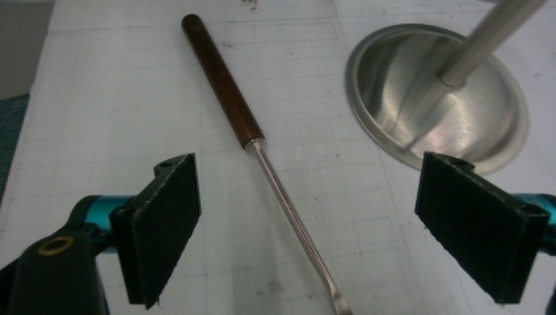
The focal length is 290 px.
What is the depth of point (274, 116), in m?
0.213
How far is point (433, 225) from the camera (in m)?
0.095
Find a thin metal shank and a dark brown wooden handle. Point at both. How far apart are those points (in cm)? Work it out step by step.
Thin metal shank: pixel (253, 146), depth: about 19.2 cm
Dark brown wooden handle: pixel (241, 121), depth: about 19.2 cm
Gap across the image: about 1.9 cm
Depth gap = 19.2 - 19.2 = 0.0 cm
Straight-line distance = sqrt(gap across the image^2 + depth gap^2) = sqrt(1.9^2 + 0.0^2) = 1.9 cm
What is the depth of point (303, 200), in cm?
18.8
